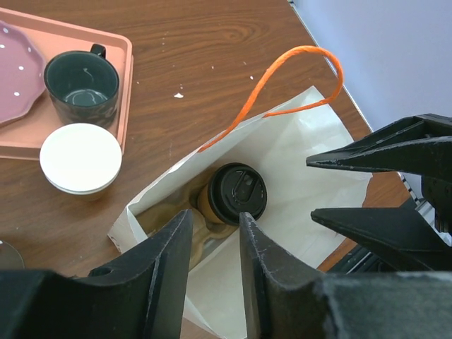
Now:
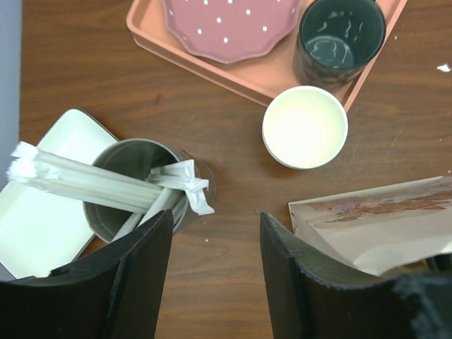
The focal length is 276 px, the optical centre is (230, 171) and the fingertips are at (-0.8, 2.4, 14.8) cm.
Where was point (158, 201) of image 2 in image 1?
out of view
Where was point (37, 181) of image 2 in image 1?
out of view
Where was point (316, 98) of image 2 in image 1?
[80, 130]
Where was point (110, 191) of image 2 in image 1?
out of view
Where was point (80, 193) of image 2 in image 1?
out of view
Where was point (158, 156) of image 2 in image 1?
out of view
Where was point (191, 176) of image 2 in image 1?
out of view
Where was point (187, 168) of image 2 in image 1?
out of view
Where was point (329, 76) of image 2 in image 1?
[90, 115]
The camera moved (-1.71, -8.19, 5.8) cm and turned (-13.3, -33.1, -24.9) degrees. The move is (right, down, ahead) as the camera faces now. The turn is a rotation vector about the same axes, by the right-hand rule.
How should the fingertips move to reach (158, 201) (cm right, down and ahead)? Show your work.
Same point in image 1: out of view, so can't triangulate
Depth by eye: about 29.0 cm
Right of the camera = (x - centre x) * depth / focal length = (158 - 230) * 29.0 / 276 = -7.6 cm
Down from the camera = (y - centre y) * depth / focal length = (201 - 171) * 29.0 / 276 = 3.2 cm
From the fingertips = (right, down, depth) - fingertips = (-7.6, 3.2, 29.0) - (-0.8, 2.4, 14.8) = (-6.8, 0.8, 14.2) cm
Between the fingers? no
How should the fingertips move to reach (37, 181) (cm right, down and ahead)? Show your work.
Same point in image 1: out of view, so can't triangulate
Depth by eye: about 21.5 cm
Right of the camera: about -15.2 cm
Down from the camera: about 0.8 cm
From the fingertips = (right, down, depth) - fingertips = (-15.2, 0.8, 21.5) - (-0.8, 2.4, 14.8) = (-14.4, -1.6, 6.7) cm
Between the fingers? no
